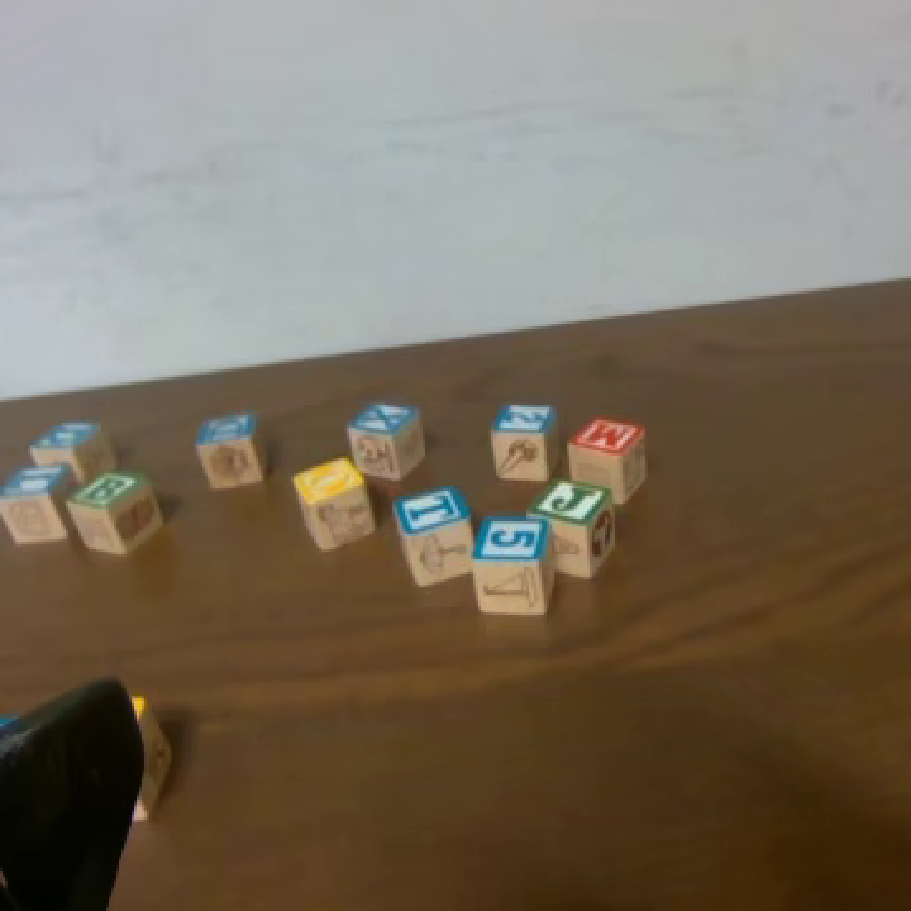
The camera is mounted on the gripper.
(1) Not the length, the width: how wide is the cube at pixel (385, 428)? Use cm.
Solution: 4.0cm
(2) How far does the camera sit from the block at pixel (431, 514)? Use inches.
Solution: 14.7in
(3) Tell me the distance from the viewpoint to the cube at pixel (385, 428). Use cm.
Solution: 44.4cm
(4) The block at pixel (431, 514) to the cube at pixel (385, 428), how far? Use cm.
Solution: 8.9cm
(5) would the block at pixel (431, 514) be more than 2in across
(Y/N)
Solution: N
